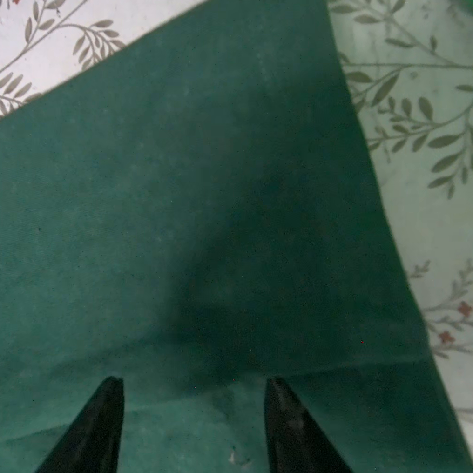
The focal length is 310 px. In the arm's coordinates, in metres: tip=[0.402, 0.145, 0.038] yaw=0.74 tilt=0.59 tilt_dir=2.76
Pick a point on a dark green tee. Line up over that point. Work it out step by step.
Dark green tee: pixel (150, 233)
Spot straight below the gripper: (210, 365)
Error right in the picture ~ -0.023 m
Error up in the picture ~ 0.046 m
Picture right, in the arm's axes = (cos(yaw), sin(yaw)) = (cos(0.74), sin(0.74)) = (0.738, 0.674)
Picture up, in the arm's axes = (-sin(yaw), cos(yaw)) = (-0.674, 0.738)
Move = error right * picture right + error up * picture up = -0.023 * (0.738, 0.674) + 0.046 * (-0.674, 0.738) = (-0.048, 0.018) m
Goal = tip + move = (0.402, 0.145) + (-0.048, 0.018) = (0.354, 0.163) m
Length of the move = sqrt((-0.048)**2 + 0.018**2) = 0.051 m
Lined up to begin with (within 0.02 m)? 0.051 >= 0.02, so no
